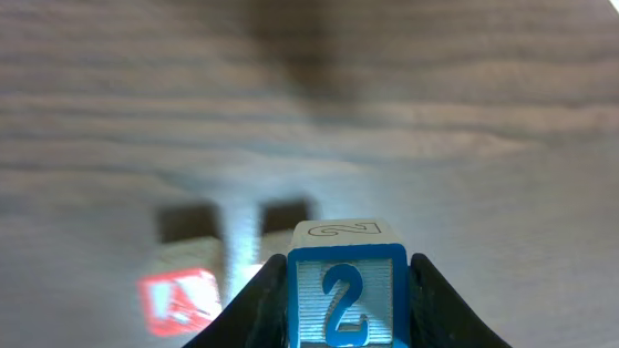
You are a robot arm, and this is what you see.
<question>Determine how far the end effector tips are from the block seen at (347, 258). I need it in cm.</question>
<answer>1.2 centimetres, roughly.</answer>
